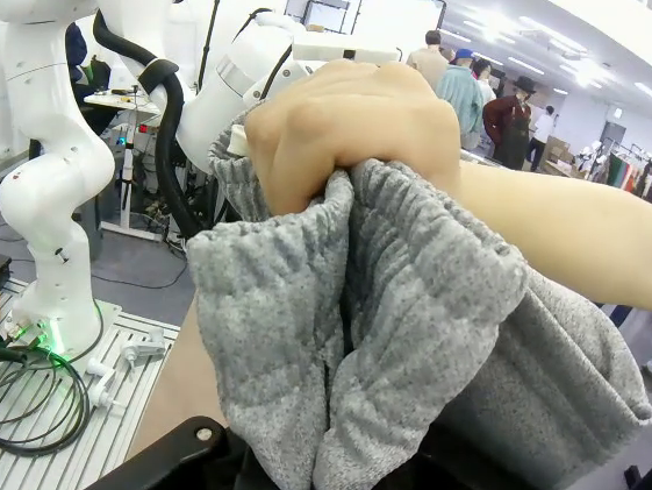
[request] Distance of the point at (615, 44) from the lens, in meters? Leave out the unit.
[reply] 3.424
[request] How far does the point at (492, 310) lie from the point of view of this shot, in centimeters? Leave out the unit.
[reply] 7.1
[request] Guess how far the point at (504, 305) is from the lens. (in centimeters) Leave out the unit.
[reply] 7.1
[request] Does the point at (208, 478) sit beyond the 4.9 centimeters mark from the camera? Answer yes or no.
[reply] yes
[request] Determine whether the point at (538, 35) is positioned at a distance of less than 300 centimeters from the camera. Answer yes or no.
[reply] no
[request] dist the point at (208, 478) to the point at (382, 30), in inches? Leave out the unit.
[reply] 184.5
